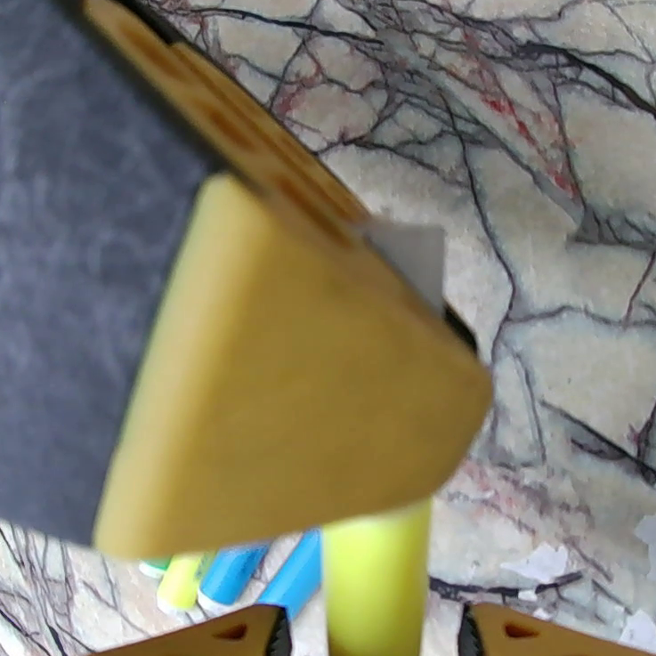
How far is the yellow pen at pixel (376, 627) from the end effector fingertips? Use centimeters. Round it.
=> From the end effector fingertips to the yellow pen at pixel (376, 627) it is 1 cm.
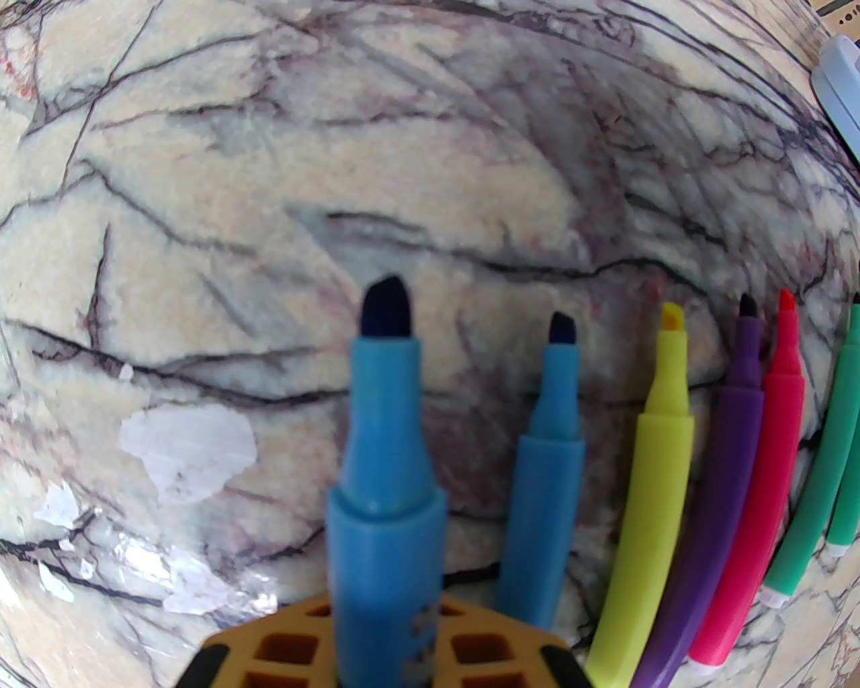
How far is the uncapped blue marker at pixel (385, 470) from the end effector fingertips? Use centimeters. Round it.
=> From the end effector fingertips to the uncapped blue marker at pixel (385, 470) it is 6 cm.
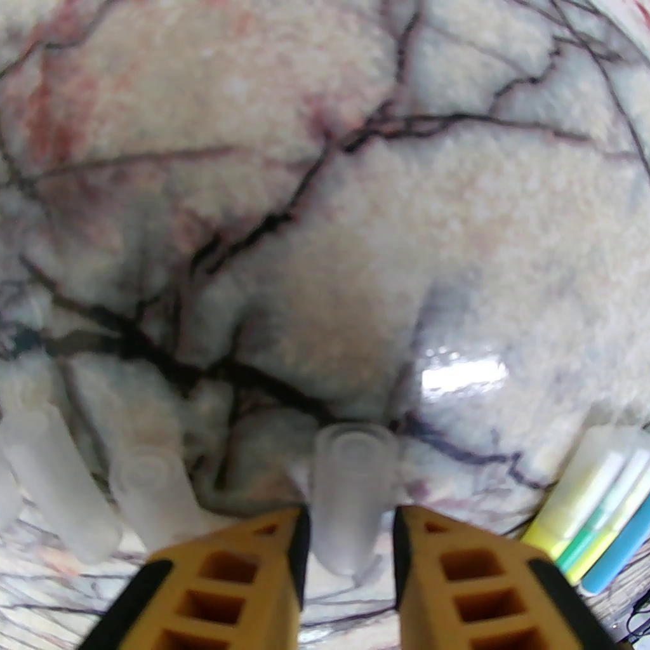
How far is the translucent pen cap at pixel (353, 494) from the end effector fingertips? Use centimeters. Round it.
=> From the end effector fingertips to the translucent pen cap at pixel (353, 494) it is 2 cm.
